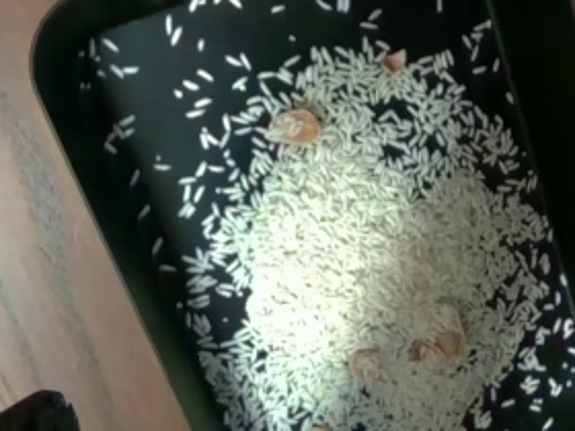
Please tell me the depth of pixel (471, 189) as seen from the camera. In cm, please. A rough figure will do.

29 cm

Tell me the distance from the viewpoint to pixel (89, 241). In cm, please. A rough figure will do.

26 cm

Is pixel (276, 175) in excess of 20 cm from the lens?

yep

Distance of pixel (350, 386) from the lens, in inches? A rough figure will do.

11 in

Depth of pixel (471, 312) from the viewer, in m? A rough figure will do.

0.30 m

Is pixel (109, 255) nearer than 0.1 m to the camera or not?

nope

